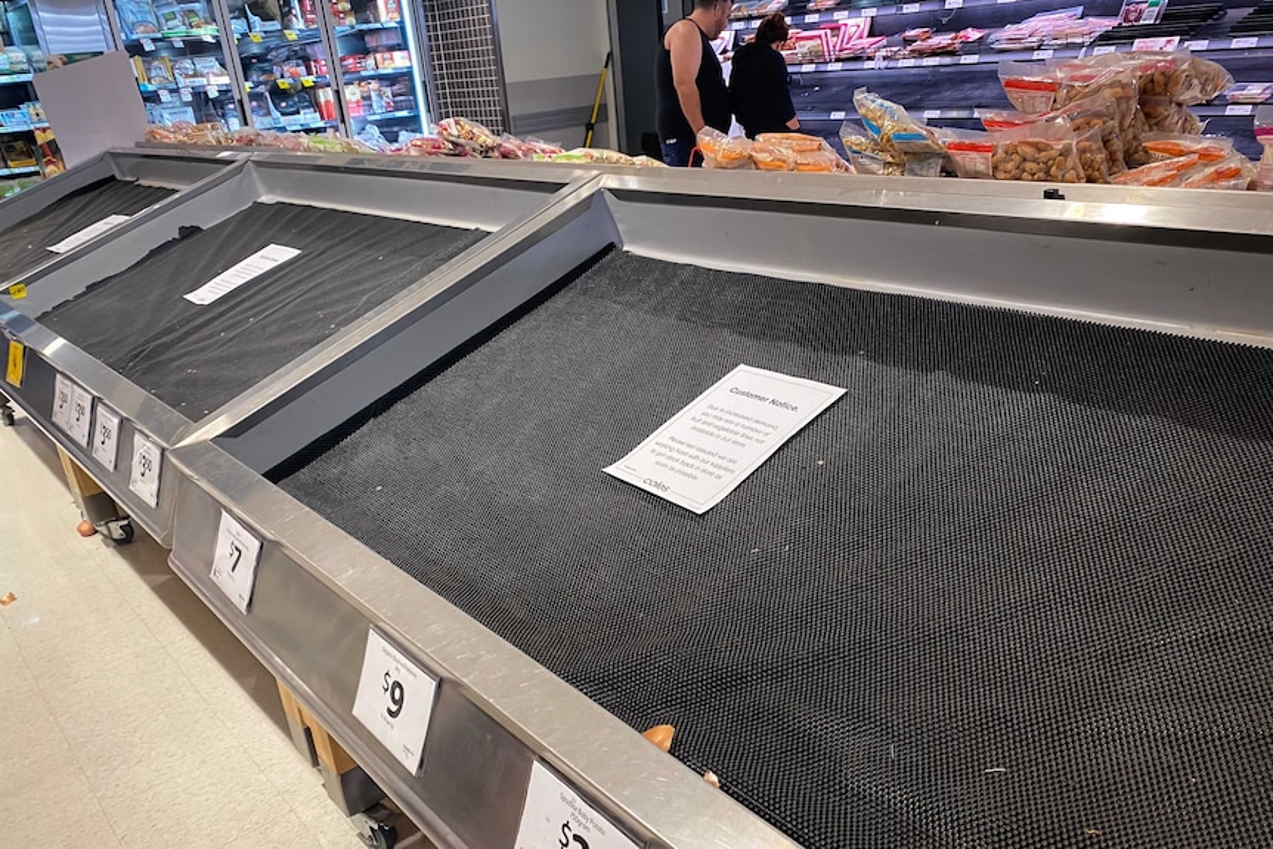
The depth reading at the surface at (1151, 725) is 0.9 meters.
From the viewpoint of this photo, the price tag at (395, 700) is 1.1 meters away.
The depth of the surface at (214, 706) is 2.0 meters.
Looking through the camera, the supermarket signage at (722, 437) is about 1.3 meters away.
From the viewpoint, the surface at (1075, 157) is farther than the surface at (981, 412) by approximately 0.3 meters.
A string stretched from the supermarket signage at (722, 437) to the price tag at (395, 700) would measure 0.5 meters.
